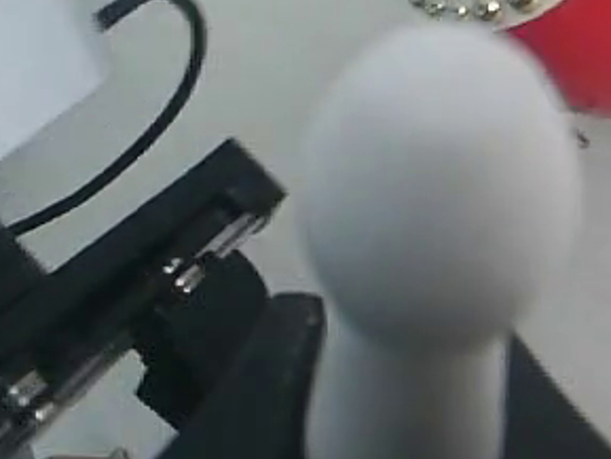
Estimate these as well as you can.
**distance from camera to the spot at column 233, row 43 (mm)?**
649 mm

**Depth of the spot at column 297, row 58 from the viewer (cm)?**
57.7 cm

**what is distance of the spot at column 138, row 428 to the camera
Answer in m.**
0.613 m

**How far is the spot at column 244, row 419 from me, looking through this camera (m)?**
0.091 m

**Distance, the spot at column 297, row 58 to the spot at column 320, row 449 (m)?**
0.500 m

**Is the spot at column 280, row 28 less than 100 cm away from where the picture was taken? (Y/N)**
Y

